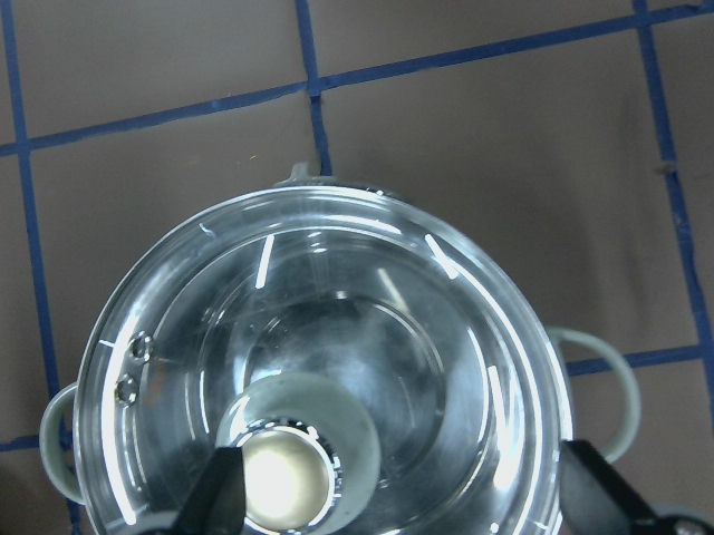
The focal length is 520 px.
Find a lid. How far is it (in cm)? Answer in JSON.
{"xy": [340, 284], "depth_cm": 32.2}
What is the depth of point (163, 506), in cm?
28.1
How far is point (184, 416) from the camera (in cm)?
30.8
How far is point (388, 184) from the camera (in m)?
0.387
